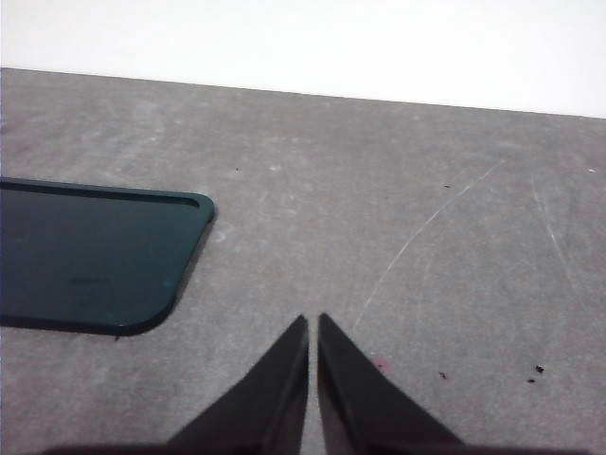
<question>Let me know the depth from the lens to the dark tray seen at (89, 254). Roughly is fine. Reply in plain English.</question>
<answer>The distance from the camera to the dark tray seen at (89, 254) is 315 millimetres.</answer>
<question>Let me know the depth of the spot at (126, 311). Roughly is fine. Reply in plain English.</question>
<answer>The distance from the camera to the spot at (126, 311) is 270 millimetres.</answer>
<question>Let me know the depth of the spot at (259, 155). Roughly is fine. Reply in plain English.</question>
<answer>The distance from the camera to the spot at (259, 155) is 483 millimetres.</answer>
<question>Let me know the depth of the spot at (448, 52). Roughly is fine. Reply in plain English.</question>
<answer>The distance from the camera to the spot at (448, 52) is 642 millimetres.</answer>
